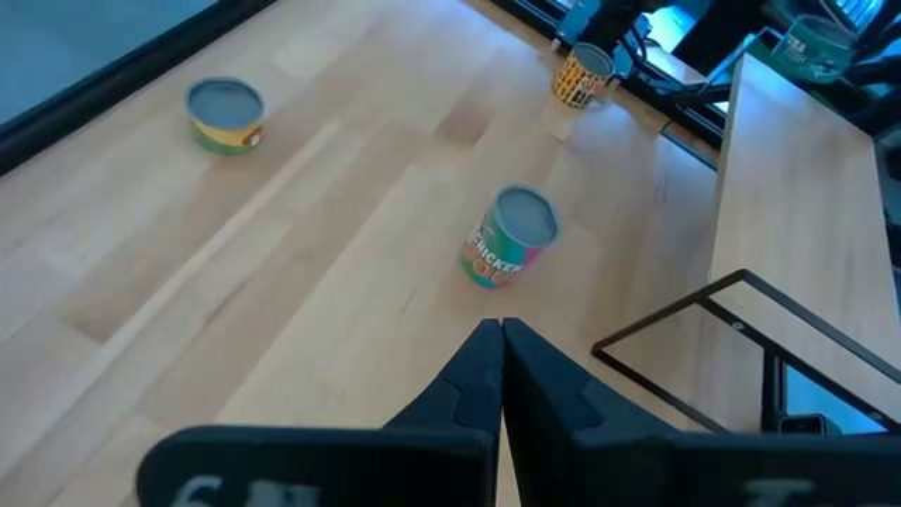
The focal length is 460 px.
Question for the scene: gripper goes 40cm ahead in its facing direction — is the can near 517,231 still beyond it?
Nope
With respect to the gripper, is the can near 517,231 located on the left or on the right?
Right
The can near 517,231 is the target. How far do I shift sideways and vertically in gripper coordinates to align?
Right 4.3cm, then down 5.7cm
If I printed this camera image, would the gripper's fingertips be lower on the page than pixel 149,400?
Nope
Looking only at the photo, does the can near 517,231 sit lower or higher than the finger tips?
Higher
